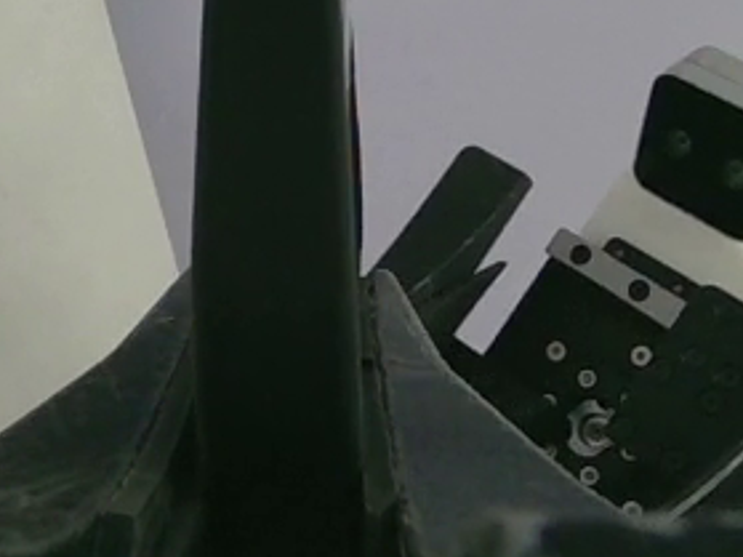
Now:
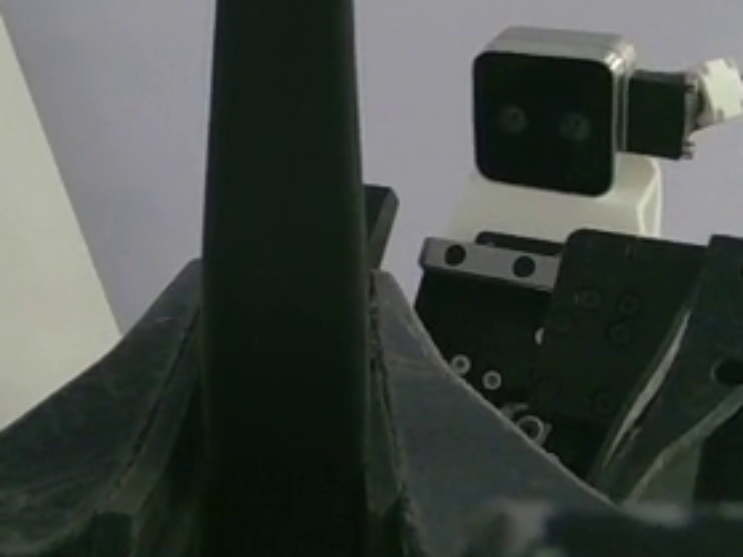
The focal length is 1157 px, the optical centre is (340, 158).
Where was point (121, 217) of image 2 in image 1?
[178, 118]
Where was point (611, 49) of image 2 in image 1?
moved
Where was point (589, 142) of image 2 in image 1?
moved
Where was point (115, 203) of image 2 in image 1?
[174, 105]
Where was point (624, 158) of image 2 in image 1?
moved
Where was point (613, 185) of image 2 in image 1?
moved
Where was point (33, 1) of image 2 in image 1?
out of view
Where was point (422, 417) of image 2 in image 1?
on the gripper
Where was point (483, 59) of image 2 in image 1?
moved
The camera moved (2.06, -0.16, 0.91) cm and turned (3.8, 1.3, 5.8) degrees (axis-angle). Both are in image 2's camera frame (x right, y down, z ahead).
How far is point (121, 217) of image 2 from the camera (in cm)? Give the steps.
Same point in image 1: (178, 118)
Lens distortion: small
Corrected for the turn = (178, 118) rotated by (-3.8, -1.3, -5.8) degrees = (152, 213)
Disparity in x = 152 − 121 = 31 px
Pixels from centre = 152 − 340 = -188 px
Depth = (focal length × move right − pixels from centre × move ahead) ÷ disparity = (1157 × 2.06 − (-188) × 0.91) ÷ 31 = (2383.42 − (-171.08)) ÷ 31 = 2554.5 ÷ 31 = 82.4 cm
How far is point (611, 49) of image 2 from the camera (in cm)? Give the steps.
Same point in image 1: it moved, so can't triangulate
Estimated depth ≈ 31.9 cm
